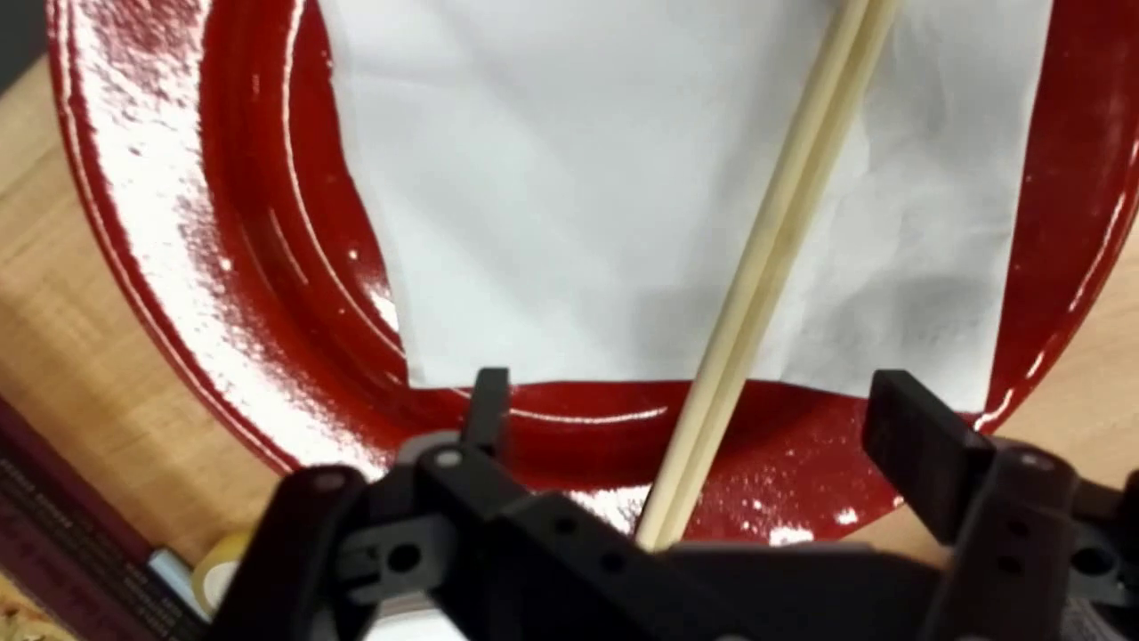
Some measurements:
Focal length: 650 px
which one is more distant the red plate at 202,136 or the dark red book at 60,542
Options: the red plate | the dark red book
the dark red book
